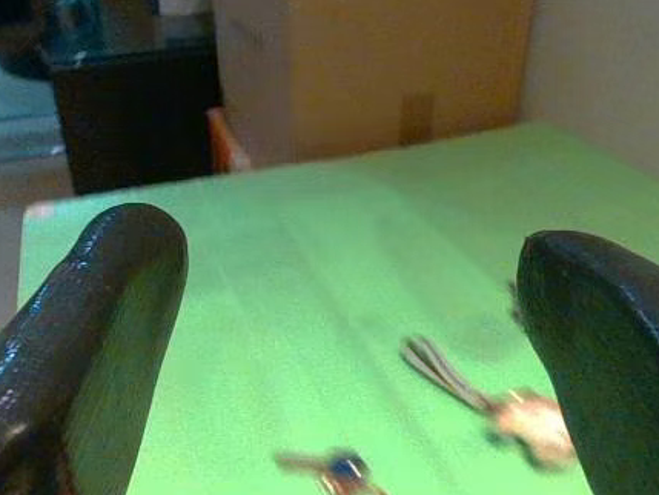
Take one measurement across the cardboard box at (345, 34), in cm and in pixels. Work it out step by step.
Real size ~ 42.1 cm
Edge pixels: (217, 35), (527, 33)
Size in pixels = sqrt((527 - 217)**2 + (35 - 33)**2) = 310 px
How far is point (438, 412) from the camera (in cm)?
37.0
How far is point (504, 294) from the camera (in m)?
0.475
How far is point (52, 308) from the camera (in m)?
0.069
